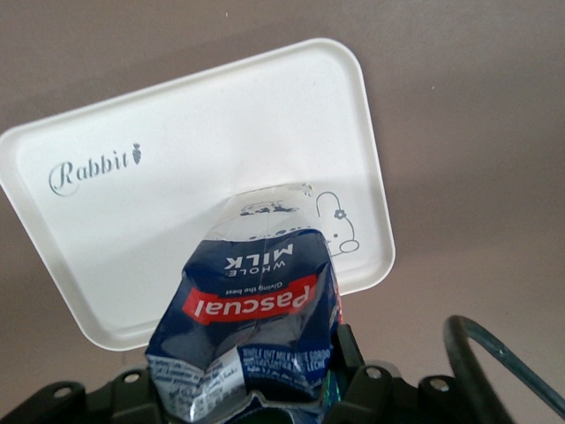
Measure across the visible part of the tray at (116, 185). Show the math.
Real span ≈ 30.7 cm
Opposite edges: (38, 251), (376, 153)
Span in the image = √((376 − 38)² + (251 − 153)²) = 352 px
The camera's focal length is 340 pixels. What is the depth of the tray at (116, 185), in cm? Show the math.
Depth = focal length × real span / span in the image = 340 × 30.7 / 352 = 29.7 cm
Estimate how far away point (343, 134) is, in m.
0.283
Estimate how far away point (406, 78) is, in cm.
27.5
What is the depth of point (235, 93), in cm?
27.0
